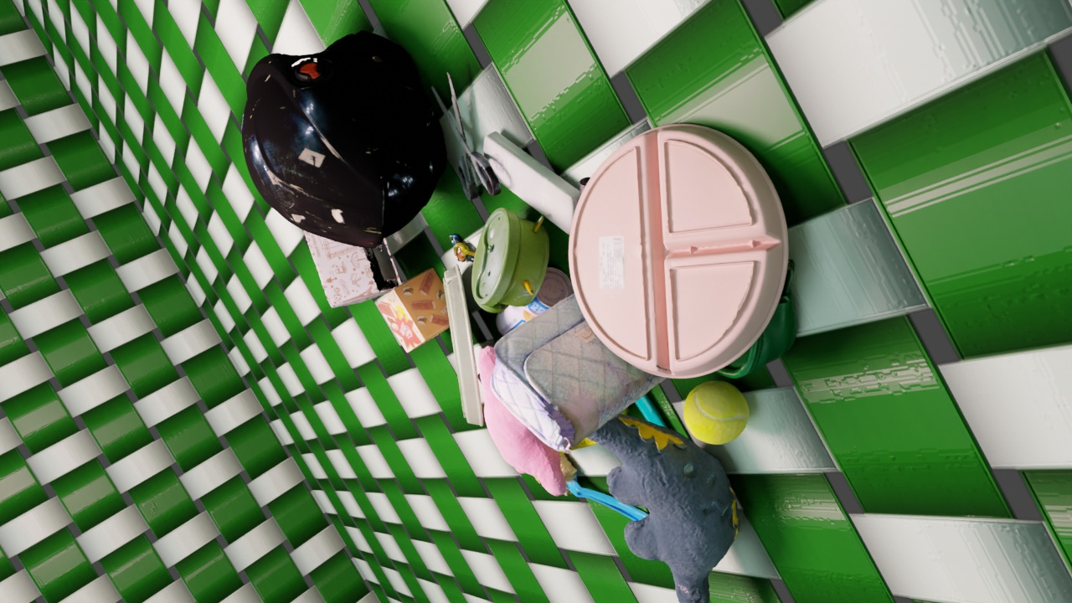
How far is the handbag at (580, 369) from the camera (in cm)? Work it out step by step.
Edge pixels: (493, 346), (661, 380)
True span across the view ≈ 17.7 cm
Apparent span = √((661 - 493)² + (380 - 346)²) = 171 px
Focal length ≈ 770 px
Distance = focal length × true span / apparent span = 770 × 17.7 / 171 = 79.7 cm
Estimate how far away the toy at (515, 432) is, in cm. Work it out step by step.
Edge pixels: (477, 357), (563, 495)
True span across the view ≈ 20.8 cm
Apparent span = √((563 - 477)² + (495 - 357)²) = 163 px
Distance = focal length × true span / apparent span = 770 × 20.8 / 163 = 98.3 cm
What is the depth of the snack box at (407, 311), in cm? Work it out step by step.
Edge pixels: (383, 318), (442, 283)
True span across the view ≈ 10.9 cm
Apparent span = √((442 - 383)² + (318 - 283)²) = 69 px
Distance = focal length × true span / apparent span = 770 × 10.9 / 69 = 121.6 cm
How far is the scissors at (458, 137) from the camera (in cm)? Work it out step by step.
Edge pixels: (445, 73), (500, 192)
True span across the view ≈ 15.9 cm
Apparent span = √((500 - 445)² + (192 - 73)²) = 131 px
Distance = focal length × true span / apparent span = 770 × 15.9 / 131 = 93.5 cm
